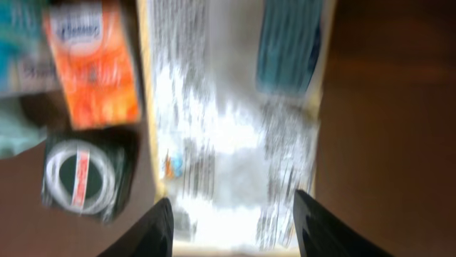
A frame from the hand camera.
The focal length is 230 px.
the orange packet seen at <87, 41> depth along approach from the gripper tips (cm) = 8.4
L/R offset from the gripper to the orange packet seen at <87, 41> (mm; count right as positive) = -89
